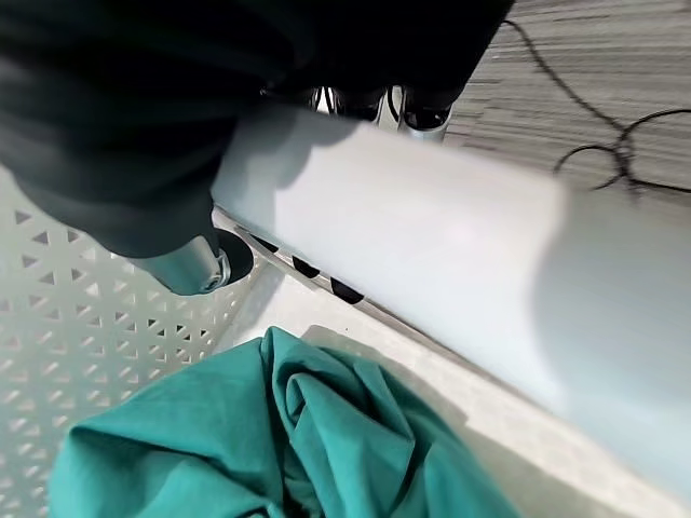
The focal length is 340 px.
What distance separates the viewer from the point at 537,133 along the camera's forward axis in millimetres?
771

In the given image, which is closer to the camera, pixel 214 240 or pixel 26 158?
pixel 26 158

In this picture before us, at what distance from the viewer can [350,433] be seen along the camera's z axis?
0.400ft

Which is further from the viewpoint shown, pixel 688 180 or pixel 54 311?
pixel 688 180

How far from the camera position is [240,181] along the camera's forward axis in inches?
2.79

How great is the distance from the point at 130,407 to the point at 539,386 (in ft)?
0.46

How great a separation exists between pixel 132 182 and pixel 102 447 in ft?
0.36

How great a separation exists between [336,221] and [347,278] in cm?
1.3

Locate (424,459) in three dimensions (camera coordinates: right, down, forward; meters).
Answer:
(0.035, 0.067, 0.126)

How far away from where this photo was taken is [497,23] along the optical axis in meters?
0.07

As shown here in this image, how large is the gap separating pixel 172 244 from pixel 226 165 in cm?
2.0

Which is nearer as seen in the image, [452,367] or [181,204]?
[181,204]

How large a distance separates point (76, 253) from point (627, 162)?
85.1cm

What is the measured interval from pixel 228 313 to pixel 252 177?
8.76 inches

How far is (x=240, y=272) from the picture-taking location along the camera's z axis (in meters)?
0.10

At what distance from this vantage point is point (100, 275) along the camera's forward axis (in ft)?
0.57

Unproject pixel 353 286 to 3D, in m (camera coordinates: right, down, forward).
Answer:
(0.005, 0.002, 0.069)

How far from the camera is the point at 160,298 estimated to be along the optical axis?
20.8cm

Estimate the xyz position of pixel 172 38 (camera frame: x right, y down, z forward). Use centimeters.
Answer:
(-2.0, -3.1, 4.4)

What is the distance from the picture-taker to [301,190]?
0.06 meters

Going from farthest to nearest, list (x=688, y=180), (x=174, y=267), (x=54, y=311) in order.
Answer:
(x=688, y=180) > (x=54, y=311) > (x=174, y=267)

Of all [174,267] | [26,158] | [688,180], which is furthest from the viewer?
[688,180]

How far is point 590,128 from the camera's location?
69.7cm
